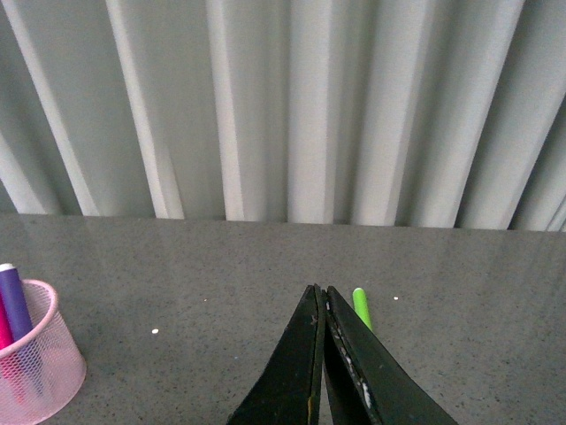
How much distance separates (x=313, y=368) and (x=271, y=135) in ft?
1.676

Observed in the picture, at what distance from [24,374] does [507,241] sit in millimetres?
629

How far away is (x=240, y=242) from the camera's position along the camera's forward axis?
1.812 ft

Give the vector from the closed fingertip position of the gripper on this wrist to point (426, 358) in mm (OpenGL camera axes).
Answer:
(143, -126, -268)

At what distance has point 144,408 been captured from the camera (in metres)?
0.324

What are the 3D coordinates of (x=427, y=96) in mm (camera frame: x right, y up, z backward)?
(208, 174, -505)

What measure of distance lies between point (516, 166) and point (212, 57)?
459mm

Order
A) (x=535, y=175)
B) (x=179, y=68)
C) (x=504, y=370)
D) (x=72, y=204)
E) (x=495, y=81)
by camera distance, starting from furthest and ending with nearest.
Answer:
(x=72, y=204) > (x=535, y=175) > (x=179, y=68) > (x=495, y=81) > (x=504, y=370)

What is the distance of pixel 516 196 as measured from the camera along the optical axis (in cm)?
54.6

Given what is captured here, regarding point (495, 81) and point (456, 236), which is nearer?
point (495, 81)

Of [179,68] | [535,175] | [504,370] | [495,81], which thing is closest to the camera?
[504,370]

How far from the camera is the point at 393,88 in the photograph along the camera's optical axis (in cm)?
46.8

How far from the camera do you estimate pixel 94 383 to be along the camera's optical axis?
1.129ft

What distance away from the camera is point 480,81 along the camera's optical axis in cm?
44.7

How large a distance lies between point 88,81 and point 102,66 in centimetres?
2.8

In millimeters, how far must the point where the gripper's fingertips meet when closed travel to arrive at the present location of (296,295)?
358

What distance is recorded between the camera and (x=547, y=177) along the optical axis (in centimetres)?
53.4

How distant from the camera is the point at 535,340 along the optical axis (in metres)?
0.388

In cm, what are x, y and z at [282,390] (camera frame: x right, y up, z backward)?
(0.0, -3.1, -6.2)

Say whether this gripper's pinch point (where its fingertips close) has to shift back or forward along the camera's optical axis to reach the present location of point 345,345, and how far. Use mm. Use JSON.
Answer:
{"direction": "back", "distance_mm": 27}

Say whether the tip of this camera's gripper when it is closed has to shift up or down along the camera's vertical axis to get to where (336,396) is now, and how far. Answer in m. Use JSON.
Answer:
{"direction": "down", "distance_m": 0.018}

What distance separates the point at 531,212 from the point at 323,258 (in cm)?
36.0

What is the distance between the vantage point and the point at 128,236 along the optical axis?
562 millimetres

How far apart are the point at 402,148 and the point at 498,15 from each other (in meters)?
0.187

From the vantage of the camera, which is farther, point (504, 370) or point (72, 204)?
point (72, 204)

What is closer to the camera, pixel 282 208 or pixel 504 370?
pixel 504 370

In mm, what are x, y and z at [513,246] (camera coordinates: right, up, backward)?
(356, -46, -541)
